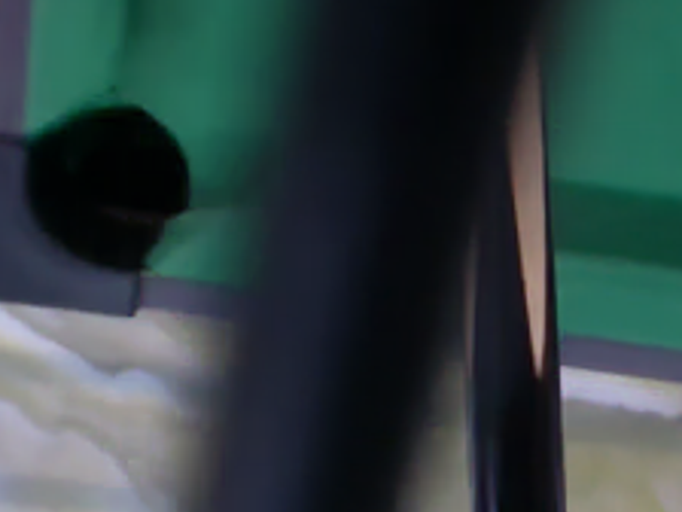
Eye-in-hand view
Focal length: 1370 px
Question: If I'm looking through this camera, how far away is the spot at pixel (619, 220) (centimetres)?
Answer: 34 centimetres

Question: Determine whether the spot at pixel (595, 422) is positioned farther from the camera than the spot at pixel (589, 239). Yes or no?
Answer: Yes

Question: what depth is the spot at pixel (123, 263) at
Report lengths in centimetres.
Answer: 33 centimetres

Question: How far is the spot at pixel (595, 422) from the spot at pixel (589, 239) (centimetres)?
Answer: 9 centimetres

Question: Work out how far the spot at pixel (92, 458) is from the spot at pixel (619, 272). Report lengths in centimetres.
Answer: 18 centimetres

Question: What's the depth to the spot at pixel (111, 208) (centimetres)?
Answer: 35 centimetres

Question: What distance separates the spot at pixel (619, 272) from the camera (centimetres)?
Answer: 33 centimetres

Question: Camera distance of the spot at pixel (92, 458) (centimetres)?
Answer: 42 centimetres

